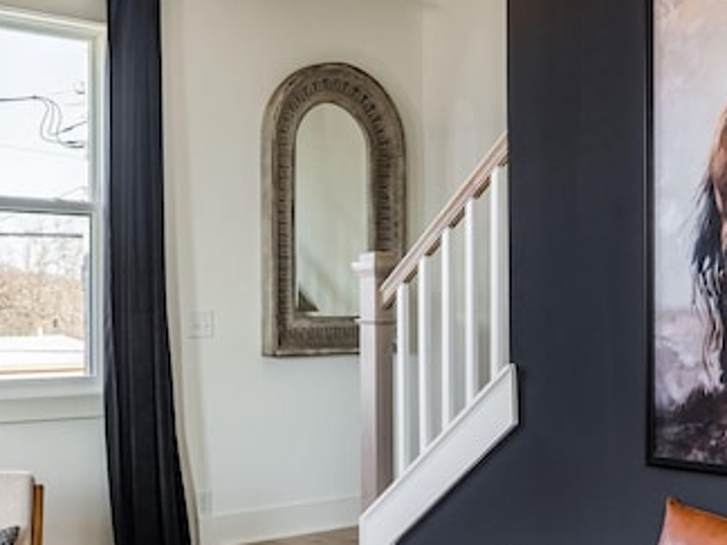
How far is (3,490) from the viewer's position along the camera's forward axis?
11.1ft

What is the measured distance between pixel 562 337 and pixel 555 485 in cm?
45

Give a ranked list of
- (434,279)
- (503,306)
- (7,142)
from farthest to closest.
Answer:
(434,279)
(7,142)
(503,306)

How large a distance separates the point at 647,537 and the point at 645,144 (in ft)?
3.62

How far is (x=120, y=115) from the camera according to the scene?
4.66 meters

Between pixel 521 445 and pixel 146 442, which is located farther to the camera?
pixel 146 442

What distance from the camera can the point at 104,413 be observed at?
4.63 m

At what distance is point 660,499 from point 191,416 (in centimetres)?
238

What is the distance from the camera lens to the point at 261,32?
17.2ft

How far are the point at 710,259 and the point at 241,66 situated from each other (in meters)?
2.73

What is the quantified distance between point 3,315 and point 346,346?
1.60 metres

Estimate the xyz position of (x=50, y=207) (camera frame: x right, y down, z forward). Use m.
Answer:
(-1.24, -0.26, 4.64)

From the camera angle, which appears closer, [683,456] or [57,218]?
[683,456]

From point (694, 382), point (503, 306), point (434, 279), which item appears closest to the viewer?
point (694, 382)

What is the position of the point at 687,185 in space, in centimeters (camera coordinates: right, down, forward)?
(88, -24, 309)

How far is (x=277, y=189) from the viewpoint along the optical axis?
5198 mm

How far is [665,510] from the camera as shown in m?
3.09

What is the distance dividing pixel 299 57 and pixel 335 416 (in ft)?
5.50

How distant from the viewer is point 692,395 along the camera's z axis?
3.05 metres

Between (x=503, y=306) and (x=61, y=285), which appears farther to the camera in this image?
(x=61, y=285)

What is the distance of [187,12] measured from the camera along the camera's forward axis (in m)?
5.00

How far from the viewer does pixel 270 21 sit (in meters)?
5.27

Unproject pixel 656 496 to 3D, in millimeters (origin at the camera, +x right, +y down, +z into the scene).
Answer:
(820, 628, 3154)
